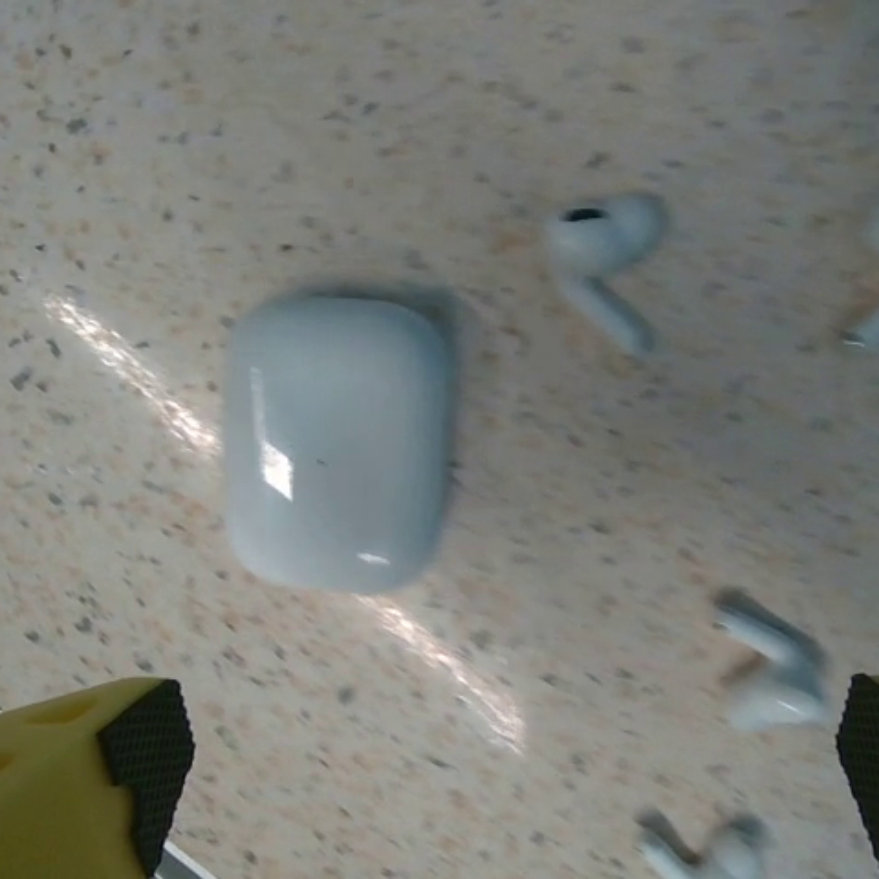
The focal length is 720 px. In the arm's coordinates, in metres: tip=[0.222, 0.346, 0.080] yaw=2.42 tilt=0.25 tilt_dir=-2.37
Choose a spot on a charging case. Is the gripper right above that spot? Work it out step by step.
Charging case: at (337, 440)
Going straight down, the gripper lands at: (504, 538)
Error right in the picture ≈ -0.033 m
Error up in the picture ≈ 0.025 m
Picture right, in the arm's axes = (cos(yaw), sin(yaw)) = (cos(2.42), sin(2.42)) = (-0.751, 0.661)
Picture up, in the arm's axes = (-sin(yaw), cos(yaw)) = (-0.661, -0.751)
Move = error right × picture right + error up × picture up = -0.033 × (-0.751, 0.661) + 0.025 × (-0.661, -0.751) = (0.008, -0.041) m
Goal = tip + move = (0.222, 0.346) + (0.008, -0.041) = (0.230, 0.305) m
Length of the move = √(0.008² + (-0.041)²) = 0.042 m
Lined up (within 0.02 m)? 0.042 ≥ 0.02, so no
